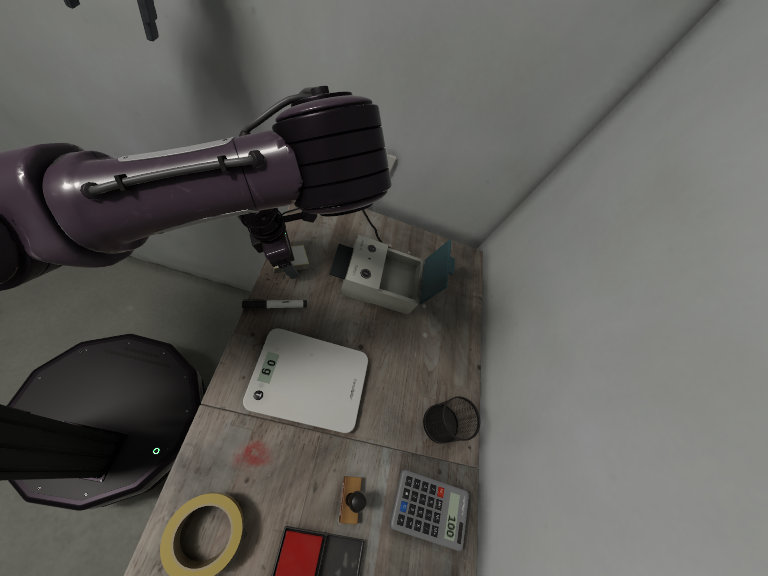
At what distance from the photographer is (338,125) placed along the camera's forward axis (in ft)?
0.840

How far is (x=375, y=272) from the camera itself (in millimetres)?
775

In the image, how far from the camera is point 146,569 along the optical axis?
49.7cm

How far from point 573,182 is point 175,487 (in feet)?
3.106

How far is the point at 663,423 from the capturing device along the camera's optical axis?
407mm

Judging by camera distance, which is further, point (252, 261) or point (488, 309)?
point (252, 261)

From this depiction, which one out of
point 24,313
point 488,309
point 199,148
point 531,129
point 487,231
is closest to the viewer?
point 199,148

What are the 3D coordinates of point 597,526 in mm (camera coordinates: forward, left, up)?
(444, -284, -317)

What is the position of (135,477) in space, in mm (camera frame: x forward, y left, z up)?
(1001, 743, -567)

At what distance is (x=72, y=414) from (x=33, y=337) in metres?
0.523

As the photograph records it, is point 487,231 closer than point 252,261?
Yes

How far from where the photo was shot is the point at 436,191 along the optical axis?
3.015 feet

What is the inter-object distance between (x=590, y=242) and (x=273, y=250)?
59.7 centimetres

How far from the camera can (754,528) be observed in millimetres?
308

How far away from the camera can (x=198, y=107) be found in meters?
0.826

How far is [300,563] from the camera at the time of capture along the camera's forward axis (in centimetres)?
54.4

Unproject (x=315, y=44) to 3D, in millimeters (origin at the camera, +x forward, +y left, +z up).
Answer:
(662, 136, 482)

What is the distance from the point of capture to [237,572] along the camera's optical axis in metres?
0.526

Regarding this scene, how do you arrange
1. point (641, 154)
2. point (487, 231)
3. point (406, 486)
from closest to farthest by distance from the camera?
1. point (641, 154)
2. point (406, 486)
3. point (487, 231)

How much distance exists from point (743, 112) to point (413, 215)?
69.0cm

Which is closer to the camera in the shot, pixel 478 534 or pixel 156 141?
pixel 478 534

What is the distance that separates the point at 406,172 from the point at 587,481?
29.34 inches

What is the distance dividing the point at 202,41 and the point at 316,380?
2.425ft
